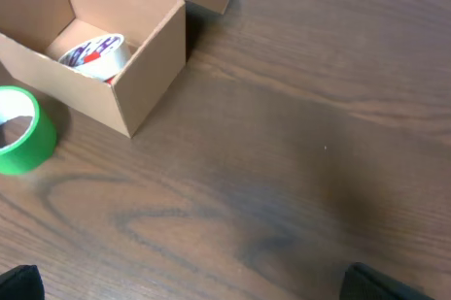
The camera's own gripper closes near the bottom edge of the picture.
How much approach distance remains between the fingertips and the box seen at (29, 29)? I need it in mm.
365 millimeters
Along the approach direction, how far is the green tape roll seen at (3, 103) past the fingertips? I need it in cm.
29.3 centimeters
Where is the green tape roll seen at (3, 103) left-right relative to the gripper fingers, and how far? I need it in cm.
21.9 centimeters left
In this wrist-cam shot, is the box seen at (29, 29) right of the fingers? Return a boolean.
false
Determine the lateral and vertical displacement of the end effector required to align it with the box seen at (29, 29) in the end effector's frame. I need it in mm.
206 millimeters left / 73 millimeters up
